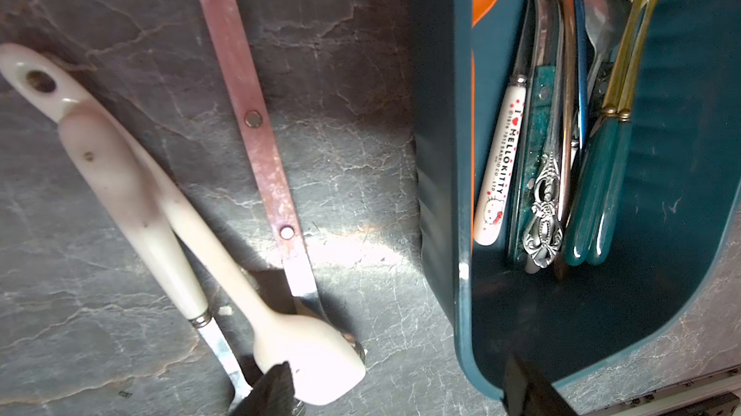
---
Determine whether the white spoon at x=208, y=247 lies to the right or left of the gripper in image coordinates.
Left

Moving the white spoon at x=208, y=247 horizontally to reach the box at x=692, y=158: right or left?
Right

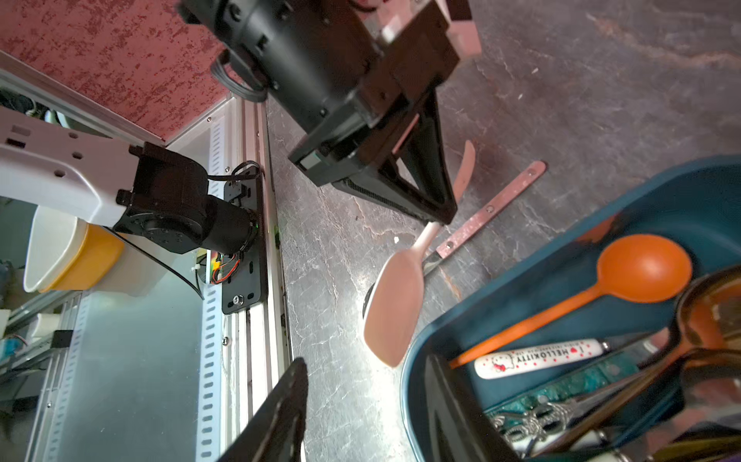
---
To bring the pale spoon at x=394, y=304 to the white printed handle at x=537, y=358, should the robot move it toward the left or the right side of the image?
Right

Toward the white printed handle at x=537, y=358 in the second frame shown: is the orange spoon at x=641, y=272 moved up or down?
Down

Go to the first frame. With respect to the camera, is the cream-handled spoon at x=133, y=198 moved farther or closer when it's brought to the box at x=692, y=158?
Farther

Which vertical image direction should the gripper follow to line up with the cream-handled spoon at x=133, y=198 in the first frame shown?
Up

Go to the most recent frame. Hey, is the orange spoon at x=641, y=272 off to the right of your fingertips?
Yes

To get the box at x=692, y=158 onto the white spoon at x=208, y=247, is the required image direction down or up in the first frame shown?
Down

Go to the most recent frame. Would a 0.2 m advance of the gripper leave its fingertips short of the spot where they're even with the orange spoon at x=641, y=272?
No

